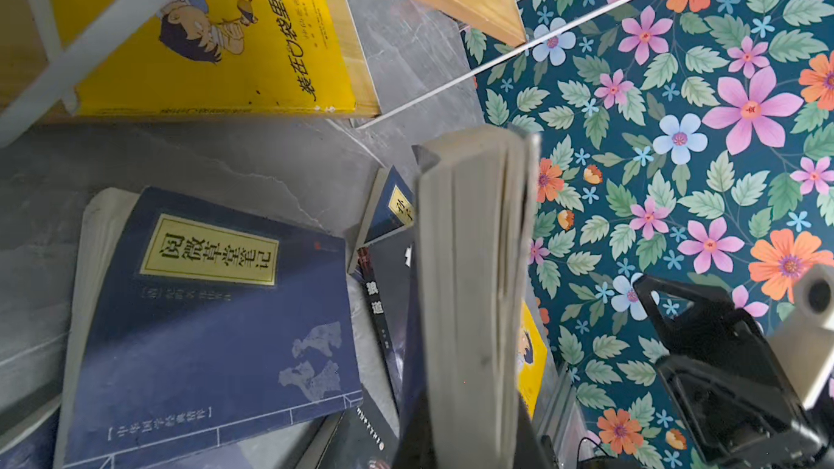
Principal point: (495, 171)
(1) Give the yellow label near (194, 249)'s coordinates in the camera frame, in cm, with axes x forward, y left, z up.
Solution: (23.8, 16.2, -3.8)
